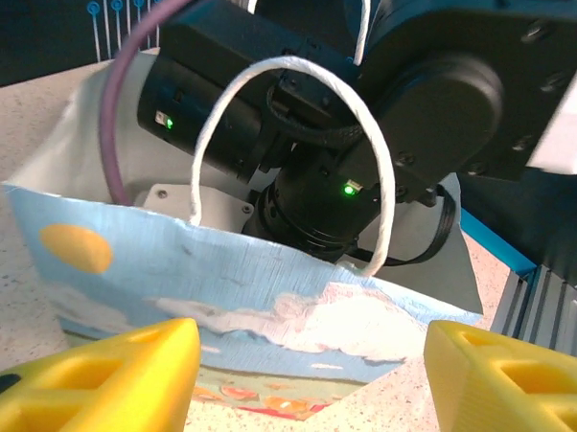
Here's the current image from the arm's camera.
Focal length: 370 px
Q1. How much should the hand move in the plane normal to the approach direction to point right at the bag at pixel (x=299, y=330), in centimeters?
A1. 0.6 centimeters left / 6.1 centimeters down

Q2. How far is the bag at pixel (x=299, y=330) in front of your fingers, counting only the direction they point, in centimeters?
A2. 6.1 centimeters

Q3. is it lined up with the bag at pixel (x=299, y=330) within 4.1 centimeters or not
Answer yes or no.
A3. No

